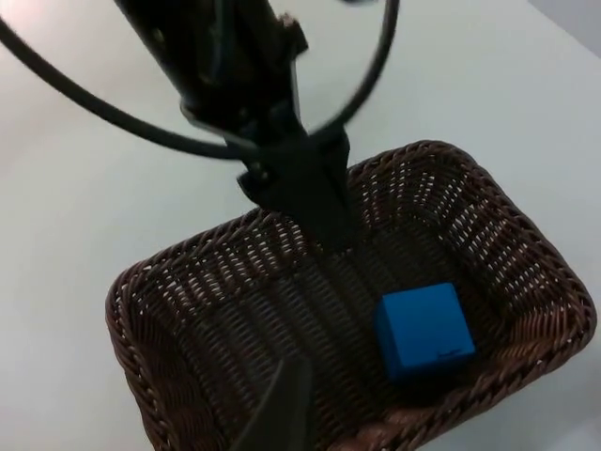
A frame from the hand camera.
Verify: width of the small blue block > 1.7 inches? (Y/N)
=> Y
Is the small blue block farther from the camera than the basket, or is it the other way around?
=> basket
